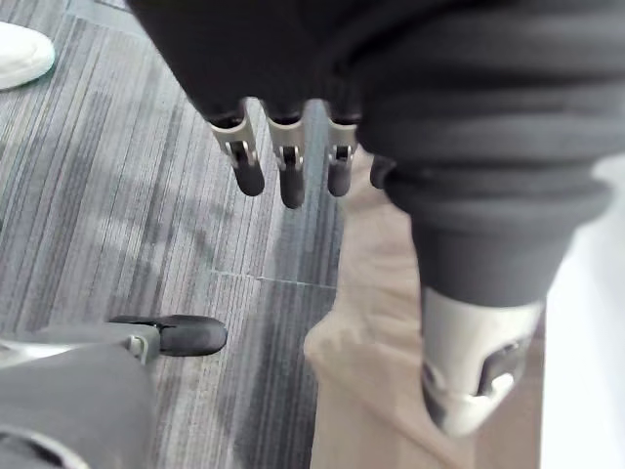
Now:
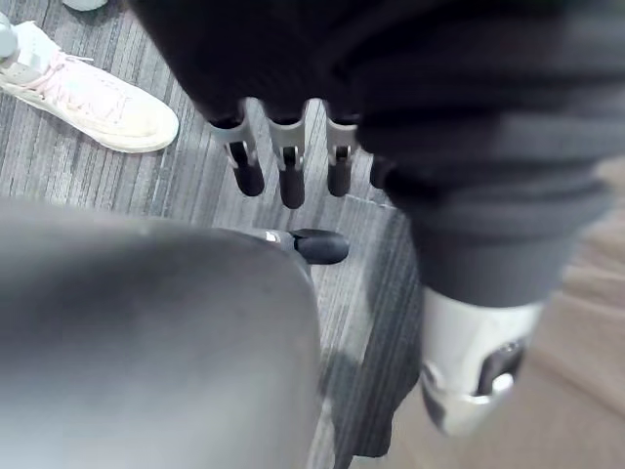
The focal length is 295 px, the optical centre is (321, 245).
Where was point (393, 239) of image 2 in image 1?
[276, 311]
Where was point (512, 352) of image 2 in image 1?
on the gripper
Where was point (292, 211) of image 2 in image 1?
[155, 300]
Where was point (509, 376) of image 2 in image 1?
on the gripper
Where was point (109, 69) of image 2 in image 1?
out of view
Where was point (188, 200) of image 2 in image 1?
[11, 310]
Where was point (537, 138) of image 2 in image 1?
on the gripper
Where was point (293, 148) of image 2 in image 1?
on the gripper
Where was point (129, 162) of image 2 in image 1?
out of view
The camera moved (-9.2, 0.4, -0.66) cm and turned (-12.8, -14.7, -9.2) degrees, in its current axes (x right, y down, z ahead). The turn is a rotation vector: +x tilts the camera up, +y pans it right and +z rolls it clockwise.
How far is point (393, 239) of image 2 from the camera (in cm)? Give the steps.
Match in image 1: (276, 311)
Lens distortion: small
Without the rotation = (276, 311) rotated by (12.8, 14.7, 9.2) degrees = (348, 242)
Shift in x = 348 - 393 = -45 px
Pixels from centre = 348 - 321 = 27 px
Depth = (focal length * move right - pixels from centre * move ahead) / shift = (295 * (-9.2) - 27 * (-0.66)) / (-45) = (-2714 - (-17.82)) / (-45) = -2696.18 / (-45) = 59.9 cm
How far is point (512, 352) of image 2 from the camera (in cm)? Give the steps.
Match in image 1: it moves with the camera, so can't triangulate
Estimated depth: about 7.2 cm
